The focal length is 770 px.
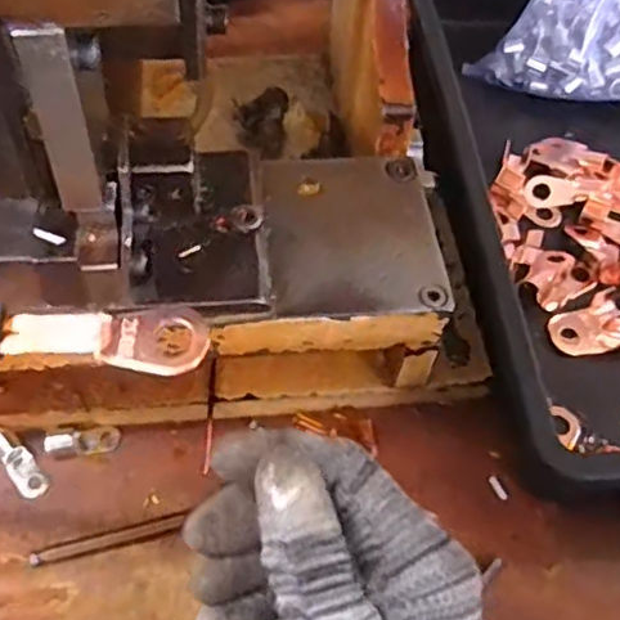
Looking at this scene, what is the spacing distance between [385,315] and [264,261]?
0.171 feet

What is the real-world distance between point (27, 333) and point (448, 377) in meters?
0.217

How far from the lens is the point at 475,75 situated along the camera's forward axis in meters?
0.501

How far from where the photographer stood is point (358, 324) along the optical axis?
0.308 metres

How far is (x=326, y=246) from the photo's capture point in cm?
31.8

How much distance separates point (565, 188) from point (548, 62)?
0.309 feet

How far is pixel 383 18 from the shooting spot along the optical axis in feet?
1.139

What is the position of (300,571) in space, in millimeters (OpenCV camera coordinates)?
(-3, 70, 212)

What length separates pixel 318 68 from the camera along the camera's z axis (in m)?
0.479

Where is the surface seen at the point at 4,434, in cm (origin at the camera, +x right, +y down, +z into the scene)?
(-13.7, 5.5, 34.3)

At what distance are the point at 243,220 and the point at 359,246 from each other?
4.9 centimetres

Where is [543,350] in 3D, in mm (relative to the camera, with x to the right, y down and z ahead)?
(116, 20, 389)

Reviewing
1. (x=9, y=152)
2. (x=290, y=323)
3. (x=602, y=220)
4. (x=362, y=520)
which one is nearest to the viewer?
(x=9, y=152)

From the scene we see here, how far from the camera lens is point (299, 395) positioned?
357 mm

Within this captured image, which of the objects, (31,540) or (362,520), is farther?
(31,540)

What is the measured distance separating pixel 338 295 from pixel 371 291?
0.013 meters

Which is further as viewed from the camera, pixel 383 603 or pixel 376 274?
pixel 376 274

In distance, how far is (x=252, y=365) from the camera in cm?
36.1

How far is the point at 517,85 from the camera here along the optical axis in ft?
1.595

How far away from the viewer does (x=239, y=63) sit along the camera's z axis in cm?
47.8

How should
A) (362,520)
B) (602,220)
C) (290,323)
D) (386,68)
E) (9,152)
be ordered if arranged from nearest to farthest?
(9,152), (362,520), (290,323), (386,68), (602,220)

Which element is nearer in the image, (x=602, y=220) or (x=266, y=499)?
(x=266, y=499)

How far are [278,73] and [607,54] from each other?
0.204 metres
